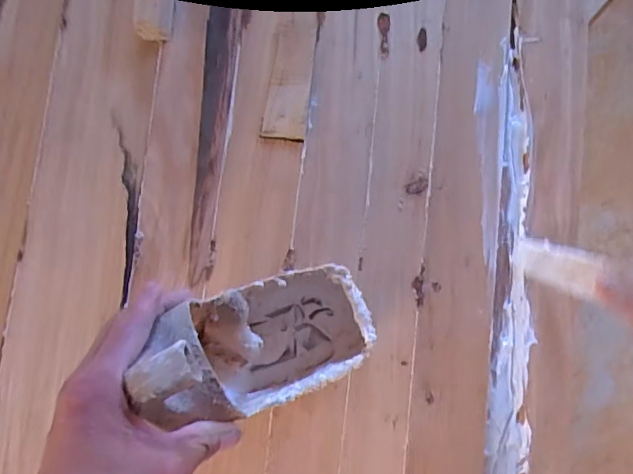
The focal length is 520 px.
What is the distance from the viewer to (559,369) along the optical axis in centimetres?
48.2

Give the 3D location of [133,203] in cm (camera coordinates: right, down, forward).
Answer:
(-18.7, -3.5, 53.1)

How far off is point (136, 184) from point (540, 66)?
424 mm

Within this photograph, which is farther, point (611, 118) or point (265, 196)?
point (611, 118)

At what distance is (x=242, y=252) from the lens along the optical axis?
510mm

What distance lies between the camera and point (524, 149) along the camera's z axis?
509 millimetres

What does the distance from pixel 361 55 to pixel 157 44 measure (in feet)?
0.690

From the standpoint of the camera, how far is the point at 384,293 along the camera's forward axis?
0.496m

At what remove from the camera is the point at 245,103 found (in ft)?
1.726

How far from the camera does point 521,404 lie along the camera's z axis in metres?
0.478

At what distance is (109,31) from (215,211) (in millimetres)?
223

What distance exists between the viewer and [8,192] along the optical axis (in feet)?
1.766

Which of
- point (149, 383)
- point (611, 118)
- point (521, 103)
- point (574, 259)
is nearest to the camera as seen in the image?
point (149, 383)

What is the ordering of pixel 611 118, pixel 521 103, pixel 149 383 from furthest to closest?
1. pixel 611 118
2. pixel 521 103
3. pixel 149 383

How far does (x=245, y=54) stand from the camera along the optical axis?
1.750ft

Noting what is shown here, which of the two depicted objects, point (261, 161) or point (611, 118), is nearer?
point (261, 161)

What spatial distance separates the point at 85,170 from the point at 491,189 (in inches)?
16.14

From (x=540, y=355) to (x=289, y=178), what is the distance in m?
0.291

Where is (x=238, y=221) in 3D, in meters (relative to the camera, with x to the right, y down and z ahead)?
(-0.078, -0.015, 0.516)

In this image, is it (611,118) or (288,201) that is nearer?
(288,201)

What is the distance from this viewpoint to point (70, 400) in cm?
28.3

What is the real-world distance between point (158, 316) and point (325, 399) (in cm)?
21.2

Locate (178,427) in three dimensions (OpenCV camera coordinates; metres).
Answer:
(-0.084, 0.116, 0.315)
